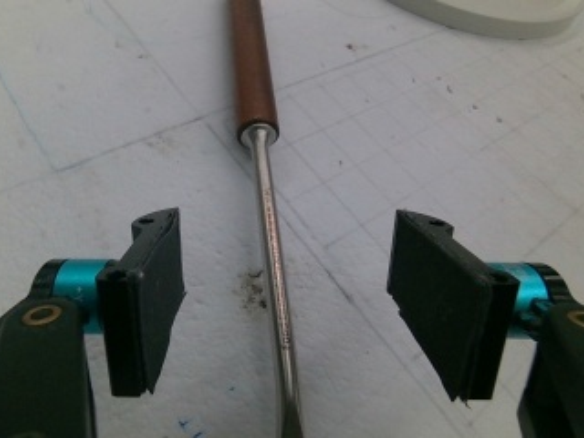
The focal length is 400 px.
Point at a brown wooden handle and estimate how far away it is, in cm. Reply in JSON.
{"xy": [254, 104], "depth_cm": 16.1}
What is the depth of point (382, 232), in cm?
15.9
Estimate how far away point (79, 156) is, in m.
0.15
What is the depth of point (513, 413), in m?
0.13
